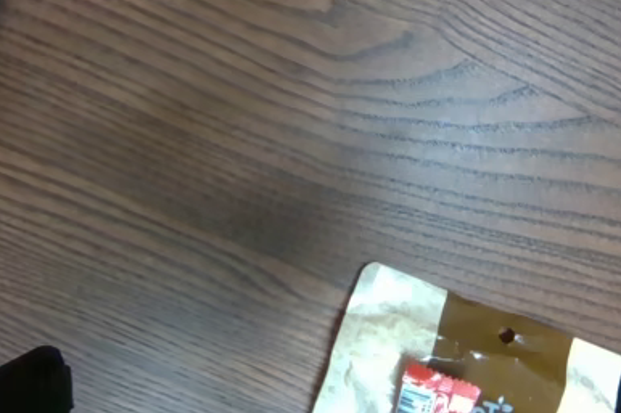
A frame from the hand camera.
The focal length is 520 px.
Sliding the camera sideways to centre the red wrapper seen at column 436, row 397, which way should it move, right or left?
Right

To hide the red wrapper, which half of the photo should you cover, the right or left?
Right

